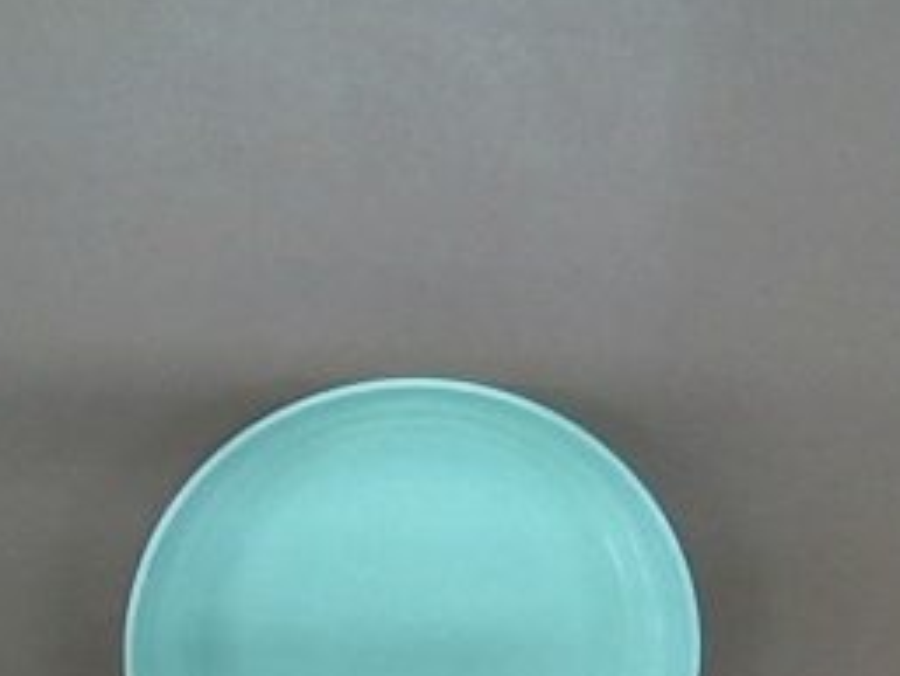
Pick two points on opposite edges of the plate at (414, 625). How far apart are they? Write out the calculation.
Real size ≈ 19.6 cm
Edge pixels: (127, 649), (698, 649)
Apparent size = 698 − 127 = 571 px
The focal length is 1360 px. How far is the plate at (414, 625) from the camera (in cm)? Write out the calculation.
Distance from the camera = focal length × real size ÷ apparent size = 1360 × 19.6 ÷ 571 = 46.7 cm
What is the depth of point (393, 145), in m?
0.46
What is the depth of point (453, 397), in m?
0.45
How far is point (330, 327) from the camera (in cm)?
46.7
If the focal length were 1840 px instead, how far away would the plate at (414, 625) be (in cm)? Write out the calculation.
Distance from the camera = focal length × real size ÷ apparent size = 1840 × 19.6 ÷ 571 = 63.2 cm
